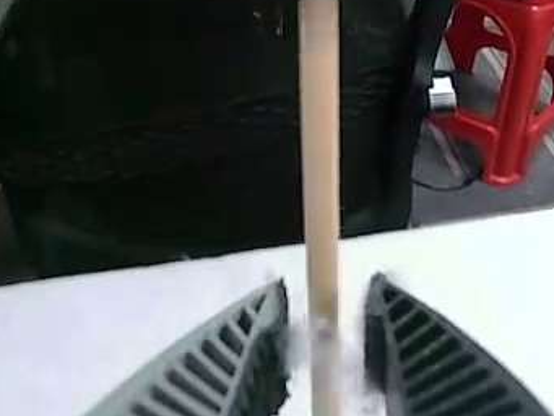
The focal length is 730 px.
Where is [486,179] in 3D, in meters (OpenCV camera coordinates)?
(0.430, -0.058, 1.478)

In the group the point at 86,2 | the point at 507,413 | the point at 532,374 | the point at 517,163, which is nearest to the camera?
the point at 507,413

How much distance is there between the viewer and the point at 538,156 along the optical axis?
1.541 metres

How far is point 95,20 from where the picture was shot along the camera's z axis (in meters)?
0.565

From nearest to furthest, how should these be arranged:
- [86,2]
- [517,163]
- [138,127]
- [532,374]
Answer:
1. [532,374]
2. [86,2]
3. [138,127]
4. [517,163]

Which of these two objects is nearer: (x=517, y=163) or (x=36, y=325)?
(x=36, y=325)

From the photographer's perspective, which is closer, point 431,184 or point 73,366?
point 73,366

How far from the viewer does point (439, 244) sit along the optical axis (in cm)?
45.2

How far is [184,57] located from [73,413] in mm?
321

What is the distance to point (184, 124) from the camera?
68.0cm

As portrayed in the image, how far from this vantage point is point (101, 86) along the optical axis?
0.638 metres

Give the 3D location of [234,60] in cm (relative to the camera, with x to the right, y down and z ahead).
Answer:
(-3.6, -12.5, 62.1)

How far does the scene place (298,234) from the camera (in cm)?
81.5

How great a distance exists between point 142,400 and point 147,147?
614 millimetres

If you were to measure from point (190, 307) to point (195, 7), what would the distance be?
24.2 centimetres

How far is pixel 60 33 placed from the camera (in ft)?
1.907

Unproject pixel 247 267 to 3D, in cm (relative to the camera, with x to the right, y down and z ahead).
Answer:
(-1.7, 3.5, 44.6)

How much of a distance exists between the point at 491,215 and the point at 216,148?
2.849 feet

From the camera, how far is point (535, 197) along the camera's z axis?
145.9 cm

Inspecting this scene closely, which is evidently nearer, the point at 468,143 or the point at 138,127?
the point at 138,127

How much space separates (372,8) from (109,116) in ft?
0.835

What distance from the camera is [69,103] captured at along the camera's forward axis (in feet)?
2.148

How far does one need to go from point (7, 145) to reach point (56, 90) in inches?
3.50
